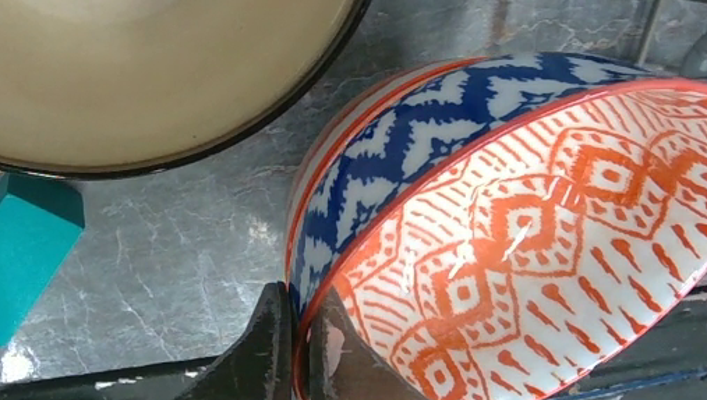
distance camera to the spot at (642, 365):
36.9cm
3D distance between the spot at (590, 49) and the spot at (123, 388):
23.5cm
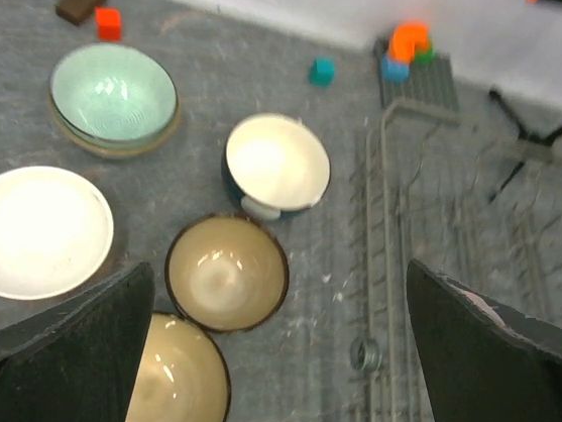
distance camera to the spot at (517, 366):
7.8cm
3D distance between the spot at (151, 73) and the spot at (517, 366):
42.6cm
